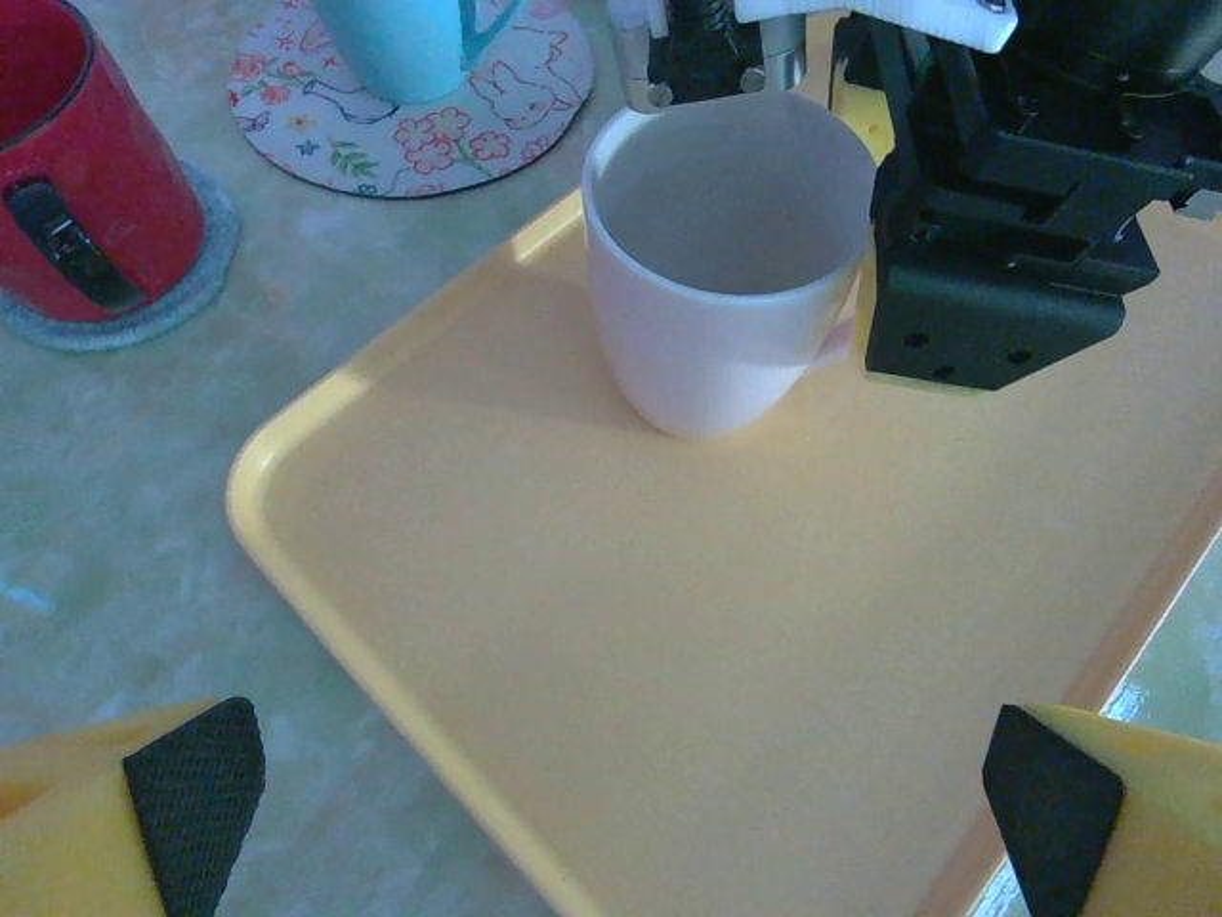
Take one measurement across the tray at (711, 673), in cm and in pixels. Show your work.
Actual size ≈ 32.0 cm
Edges: (245, 546), (1188, 573)
Size in the image = √((1188 − 245)² + (573 − 546)²) = 943 px
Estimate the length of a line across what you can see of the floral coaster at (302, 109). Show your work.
Actual size ≈ 17.5 cm
Edges: (230, 99), (585, 99)
Size in the image = 585 − 230 = 355 px
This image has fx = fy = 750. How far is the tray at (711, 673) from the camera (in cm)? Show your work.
Depth = focal length × actual size / size in the image = 750 × 32.0 / 943 = 25.5 cm
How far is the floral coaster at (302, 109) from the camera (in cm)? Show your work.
Depth = focal length × actual size / size in the image = 750 × 17.5 / 355 = 37.0 cm
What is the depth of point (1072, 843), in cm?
8.1
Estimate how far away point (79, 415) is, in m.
0.290
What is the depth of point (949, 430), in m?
0.283
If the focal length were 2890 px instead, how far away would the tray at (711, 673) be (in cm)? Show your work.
Depth = focal length × actual size / size in the image = 2890 × 32.0 / 943 = 98.1 cm
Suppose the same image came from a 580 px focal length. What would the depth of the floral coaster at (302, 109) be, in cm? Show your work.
Depth = focal length × actual size / size in the image = 580 × 17.5 / 355 = 28.6 cm
